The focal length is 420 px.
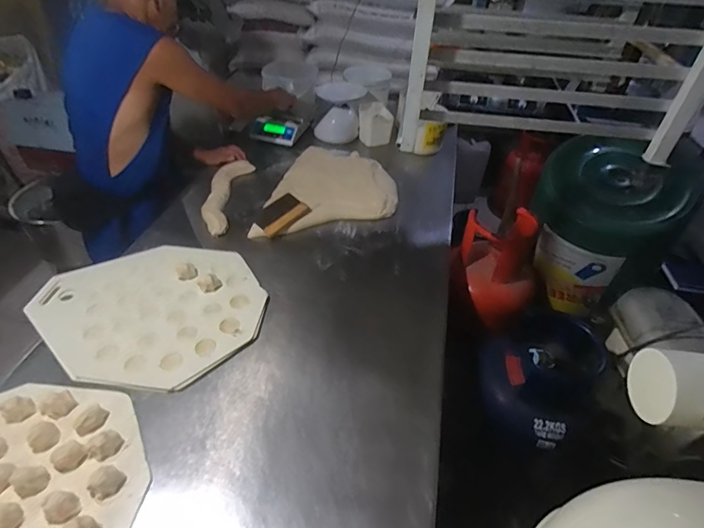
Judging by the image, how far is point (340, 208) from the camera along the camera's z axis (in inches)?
49.43

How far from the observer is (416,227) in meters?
1.24

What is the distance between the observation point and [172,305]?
0.96 meters

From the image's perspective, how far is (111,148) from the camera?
3.635 ft

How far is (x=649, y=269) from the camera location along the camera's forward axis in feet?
3.72

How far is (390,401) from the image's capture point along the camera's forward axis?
815 millimetres

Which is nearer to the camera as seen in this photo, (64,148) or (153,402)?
(153,402)

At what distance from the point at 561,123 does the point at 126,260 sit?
102.5 cm

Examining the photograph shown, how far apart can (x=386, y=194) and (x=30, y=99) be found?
5.227 ft

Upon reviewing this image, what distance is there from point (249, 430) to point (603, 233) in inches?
39.54

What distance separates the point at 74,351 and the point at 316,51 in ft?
6.41

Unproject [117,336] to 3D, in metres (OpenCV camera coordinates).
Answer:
(-0.512, 0.159, 0.913)

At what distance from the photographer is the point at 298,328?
3.102 feet

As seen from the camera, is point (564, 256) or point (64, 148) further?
point (64, 148)

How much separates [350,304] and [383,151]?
0.81 metres

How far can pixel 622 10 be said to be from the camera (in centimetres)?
92.5

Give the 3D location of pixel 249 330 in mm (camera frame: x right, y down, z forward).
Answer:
(-228, 148, 934)

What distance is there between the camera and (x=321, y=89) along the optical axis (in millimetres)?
1643

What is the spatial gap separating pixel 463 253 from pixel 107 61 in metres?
1.13

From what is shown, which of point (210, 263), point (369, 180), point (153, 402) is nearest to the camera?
point (153, 402)

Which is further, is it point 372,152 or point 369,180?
point 372,152

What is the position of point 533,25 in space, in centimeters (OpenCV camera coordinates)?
(44.7, -58.7, 103.2)

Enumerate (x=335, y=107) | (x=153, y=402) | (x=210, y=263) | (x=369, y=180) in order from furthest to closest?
1. (x=335, y=107)
2. (x=369, y=180)
3. (x=210, y=263)
4. (x=153, y=402)
